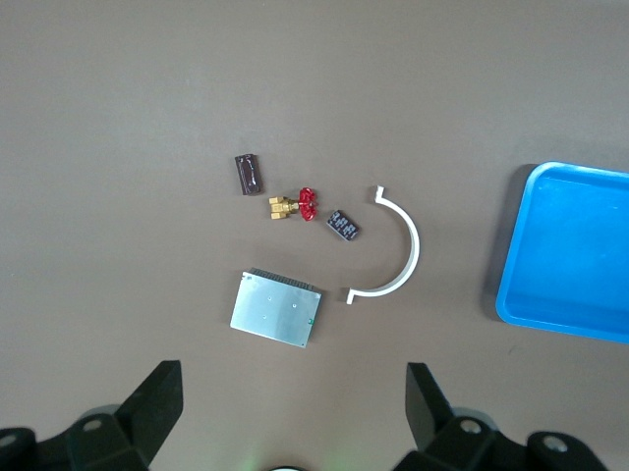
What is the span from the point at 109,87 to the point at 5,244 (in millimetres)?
333

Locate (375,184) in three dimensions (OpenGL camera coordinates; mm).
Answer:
(94, 89, -616)

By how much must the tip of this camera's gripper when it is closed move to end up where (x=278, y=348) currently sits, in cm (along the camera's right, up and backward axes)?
(-5.9, -13.1, -50.7)

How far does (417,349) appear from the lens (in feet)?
2.171

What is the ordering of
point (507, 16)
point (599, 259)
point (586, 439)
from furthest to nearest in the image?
1. point (586, 439)
2. point (599, 259)
3. point (507, 16)

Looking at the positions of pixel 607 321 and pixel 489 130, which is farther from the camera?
pixel 607 321

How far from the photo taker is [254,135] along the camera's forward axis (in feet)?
2.005

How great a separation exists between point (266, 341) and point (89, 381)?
13.45 inches

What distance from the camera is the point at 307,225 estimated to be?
633 millimetres

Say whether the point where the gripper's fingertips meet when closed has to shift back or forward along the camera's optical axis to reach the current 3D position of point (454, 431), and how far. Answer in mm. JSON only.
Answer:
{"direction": "back", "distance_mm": 61}

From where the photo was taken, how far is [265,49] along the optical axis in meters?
0.588

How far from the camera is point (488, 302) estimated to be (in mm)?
642

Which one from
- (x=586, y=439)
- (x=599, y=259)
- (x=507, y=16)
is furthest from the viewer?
(x=586, y=439)

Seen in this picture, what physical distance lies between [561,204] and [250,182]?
0.500 metres

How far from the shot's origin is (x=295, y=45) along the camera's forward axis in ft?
1.919

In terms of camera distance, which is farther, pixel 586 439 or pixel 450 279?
pixel 586 439

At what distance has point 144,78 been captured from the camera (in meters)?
0.603

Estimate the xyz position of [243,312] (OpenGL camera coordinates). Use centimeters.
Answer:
(-12.2, -11.9, -62.3)

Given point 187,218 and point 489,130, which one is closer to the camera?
point 489,130

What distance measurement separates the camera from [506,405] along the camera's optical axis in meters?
0.673

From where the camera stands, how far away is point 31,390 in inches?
27.69

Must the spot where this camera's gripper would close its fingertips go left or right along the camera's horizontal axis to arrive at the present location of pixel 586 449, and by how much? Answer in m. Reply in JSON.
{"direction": "right", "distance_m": 0.078}

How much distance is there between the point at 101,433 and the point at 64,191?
66.7cm

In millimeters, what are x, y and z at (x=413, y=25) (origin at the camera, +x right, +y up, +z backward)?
(145, 326, -573)

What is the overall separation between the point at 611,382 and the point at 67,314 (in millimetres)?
967

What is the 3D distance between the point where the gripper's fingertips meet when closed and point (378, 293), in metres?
0.474

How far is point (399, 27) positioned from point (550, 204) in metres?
0.367
